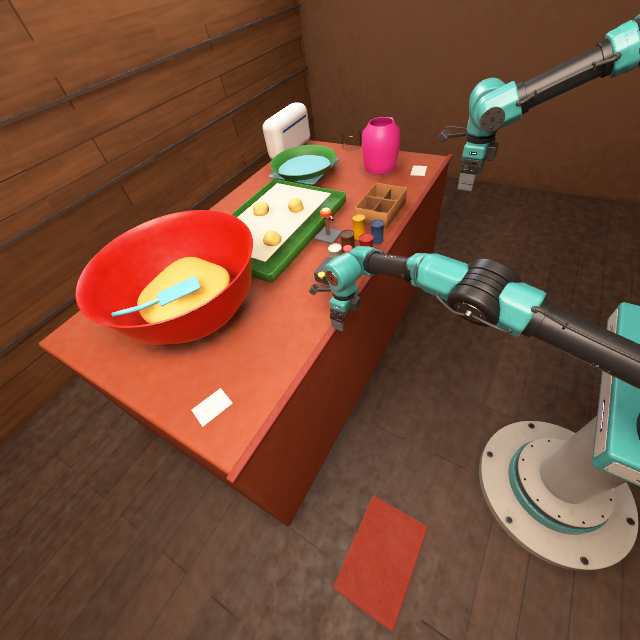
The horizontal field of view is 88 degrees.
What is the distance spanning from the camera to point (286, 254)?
1.364m

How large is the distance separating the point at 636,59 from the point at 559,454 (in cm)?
111.3

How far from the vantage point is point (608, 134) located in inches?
89.47

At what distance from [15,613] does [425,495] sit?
1.698 m

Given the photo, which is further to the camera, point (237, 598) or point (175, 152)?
point (175, 152)

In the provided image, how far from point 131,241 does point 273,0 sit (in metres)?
2.361

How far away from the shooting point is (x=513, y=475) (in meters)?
1.321

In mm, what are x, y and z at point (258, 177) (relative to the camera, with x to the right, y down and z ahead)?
(-343, -794, 1850)

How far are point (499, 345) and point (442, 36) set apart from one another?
7.268ft

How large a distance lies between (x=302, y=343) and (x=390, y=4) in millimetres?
2730

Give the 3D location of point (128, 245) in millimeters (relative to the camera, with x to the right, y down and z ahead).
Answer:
(-704, -274, 1220)

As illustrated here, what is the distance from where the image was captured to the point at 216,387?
39.30 inches

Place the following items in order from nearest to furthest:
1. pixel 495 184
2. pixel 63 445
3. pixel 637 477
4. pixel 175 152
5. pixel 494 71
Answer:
pixel 637 477 < pixel 63 445 < pixel 175 152 < pixel 494 71 < pixel 495 184

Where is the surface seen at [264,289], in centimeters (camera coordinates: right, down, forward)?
(-20.9, -11.5, 125.2)

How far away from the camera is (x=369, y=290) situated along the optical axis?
1.288 m

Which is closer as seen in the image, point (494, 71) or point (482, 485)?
point (482, 485)

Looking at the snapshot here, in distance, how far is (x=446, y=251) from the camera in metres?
2.371

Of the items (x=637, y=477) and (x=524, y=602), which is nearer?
(x=637, y=477)

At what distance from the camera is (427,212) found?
1704mm

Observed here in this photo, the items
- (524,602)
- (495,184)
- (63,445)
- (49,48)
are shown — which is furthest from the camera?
(495,184)

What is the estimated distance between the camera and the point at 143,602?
128.1cm

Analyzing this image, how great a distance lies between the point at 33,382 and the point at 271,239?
1633mm

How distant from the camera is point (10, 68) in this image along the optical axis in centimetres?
138.0
